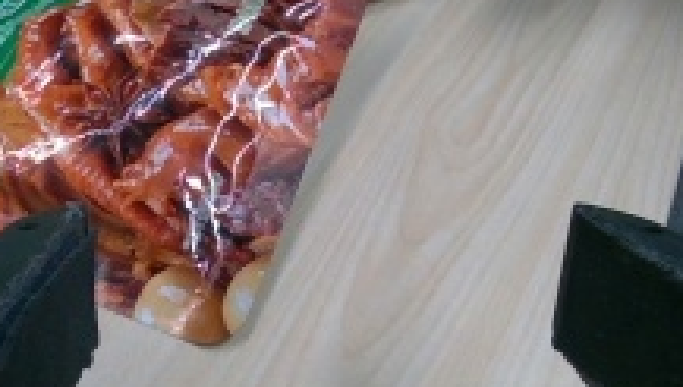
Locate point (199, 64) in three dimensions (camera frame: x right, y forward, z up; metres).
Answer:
(-0.045, 0.212, 0.041)

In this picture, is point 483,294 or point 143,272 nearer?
point 143,272

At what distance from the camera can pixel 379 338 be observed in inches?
7.36

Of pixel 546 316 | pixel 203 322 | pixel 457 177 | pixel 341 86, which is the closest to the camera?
pixel 203 322

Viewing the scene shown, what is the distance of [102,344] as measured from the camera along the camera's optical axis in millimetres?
170

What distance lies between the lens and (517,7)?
12.05 inches

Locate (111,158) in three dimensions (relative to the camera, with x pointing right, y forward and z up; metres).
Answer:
(-0.066, 0.190, 0.010)

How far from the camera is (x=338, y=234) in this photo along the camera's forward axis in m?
0.21

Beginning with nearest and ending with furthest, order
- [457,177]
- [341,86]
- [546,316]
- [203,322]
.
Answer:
1. [203,322]
2. [546,316]
3. [457,177]
4. [341,86]

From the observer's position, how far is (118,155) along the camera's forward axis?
0.19 meters

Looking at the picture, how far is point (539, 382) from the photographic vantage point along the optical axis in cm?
18.7

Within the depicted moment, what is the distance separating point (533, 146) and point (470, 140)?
2.3 cm

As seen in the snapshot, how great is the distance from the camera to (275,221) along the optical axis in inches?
7.74

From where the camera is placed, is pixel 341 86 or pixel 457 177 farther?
pixel 341 86

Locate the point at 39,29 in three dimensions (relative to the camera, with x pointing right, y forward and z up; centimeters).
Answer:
(-9.8, 21.3, 5.3)

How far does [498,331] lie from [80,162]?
0.13 metres

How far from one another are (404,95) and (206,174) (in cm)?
9.1

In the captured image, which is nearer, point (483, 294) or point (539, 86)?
point (483, 294)

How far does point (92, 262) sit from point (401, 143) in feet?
0.51

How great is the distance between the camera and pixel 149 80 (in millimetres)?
206

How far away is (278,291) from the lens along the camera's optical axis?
0.626 ft
